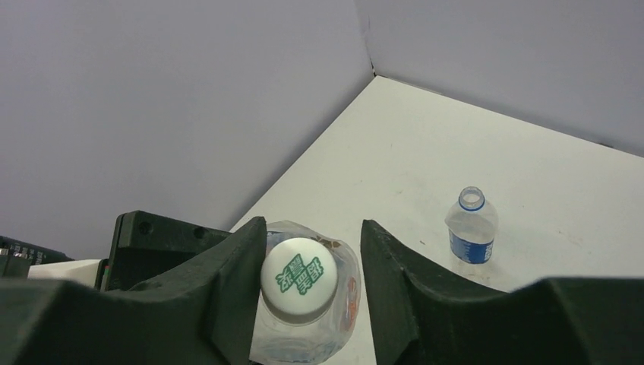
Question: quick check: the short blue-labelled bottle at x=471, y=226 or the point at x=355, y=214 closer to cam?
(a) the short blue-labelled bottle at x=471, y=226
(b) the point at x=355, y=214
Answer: (a)

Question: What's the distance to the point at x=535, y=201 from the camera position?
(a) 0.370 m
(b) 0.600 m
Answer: (b)

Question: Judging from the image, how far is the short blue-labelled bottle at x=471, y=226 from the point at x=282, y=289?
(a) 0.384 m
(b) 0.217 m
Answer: (a)

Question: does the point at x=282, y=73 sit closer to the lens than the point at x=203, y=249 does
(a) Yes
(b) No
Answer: (b)

